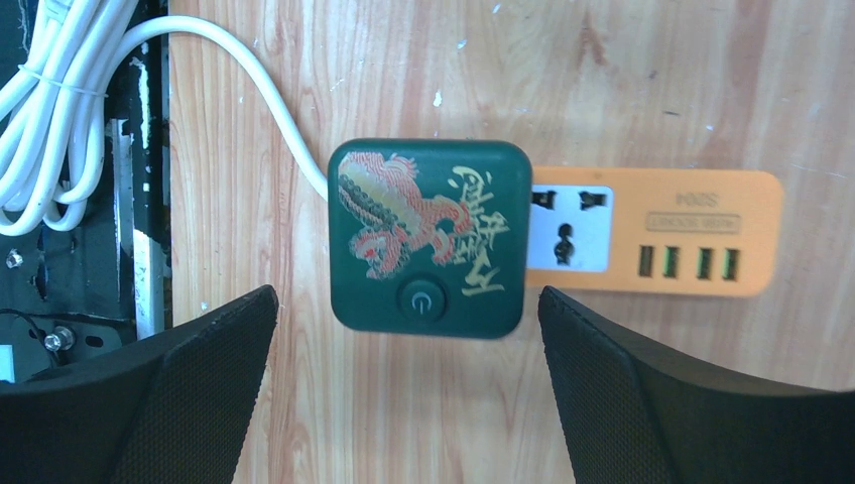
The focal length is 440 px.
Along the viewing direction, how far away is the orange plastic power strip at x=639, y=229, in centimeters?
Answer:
16.9 cm
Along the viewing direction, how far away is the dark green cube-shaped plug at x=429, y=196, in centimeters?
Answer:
11.6 cm
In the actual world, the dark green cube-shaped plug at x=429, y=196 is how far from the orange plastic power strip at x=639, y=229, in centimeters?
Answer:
9.8 cm
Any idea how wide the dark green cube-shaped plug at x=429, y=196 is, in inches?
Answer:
2.1 in
